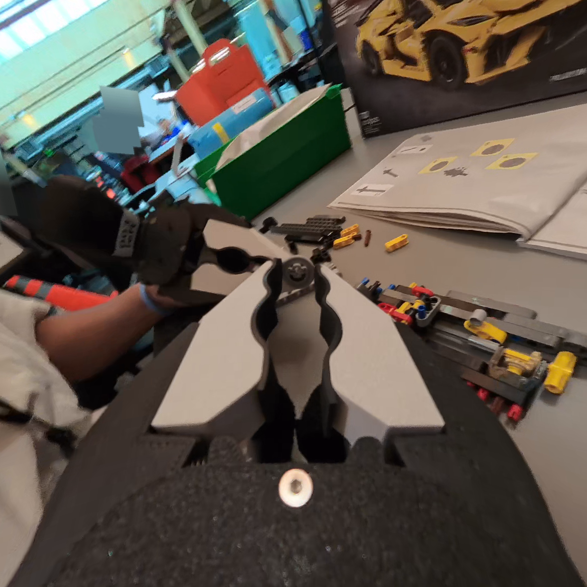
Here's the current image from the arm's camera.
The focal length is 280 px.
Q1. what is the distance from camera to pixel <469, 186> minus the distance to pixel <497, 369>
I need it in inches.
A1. 4.5

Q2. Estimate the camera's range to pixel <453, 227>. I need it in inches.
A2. 10.1

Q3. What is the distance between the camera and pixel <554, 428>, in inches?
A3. 5.3

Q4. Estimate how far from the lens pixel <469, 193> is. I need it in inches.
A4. 10.3

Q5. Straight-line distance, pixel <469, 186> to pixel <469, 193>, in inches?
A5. 0.6

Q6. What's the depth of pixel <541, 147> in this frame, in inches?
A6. 10.6

